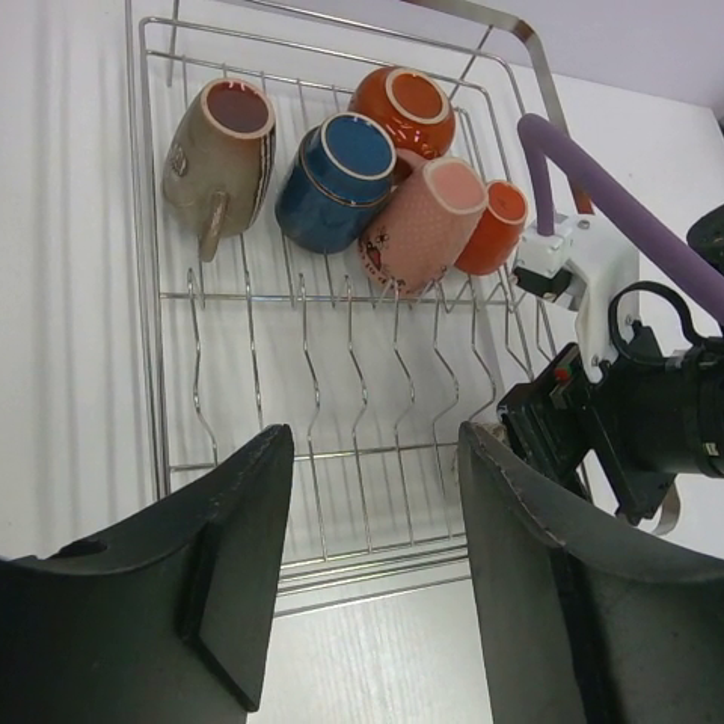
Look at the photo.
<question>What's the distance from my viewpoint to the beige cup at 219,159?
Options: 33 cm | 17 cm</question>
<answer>33 cm</answer>
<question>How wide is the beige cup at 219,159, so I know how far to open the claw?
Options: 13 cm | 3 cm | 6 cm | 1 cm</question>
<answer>6 cm</answer>
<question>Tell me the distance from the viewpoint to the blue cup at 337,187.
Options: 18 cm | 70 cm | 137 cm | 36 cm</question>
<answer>36 cm</answer>
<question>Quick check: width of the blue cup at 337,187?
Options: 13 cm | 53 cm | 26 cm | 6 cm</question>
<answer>6 cm</answer>
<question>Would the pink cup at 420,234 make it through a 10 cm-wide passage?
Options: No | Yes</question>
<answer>Yes</answer>
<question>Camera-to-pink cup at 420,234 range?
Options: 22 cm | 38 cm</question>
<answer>38 cm</answer>
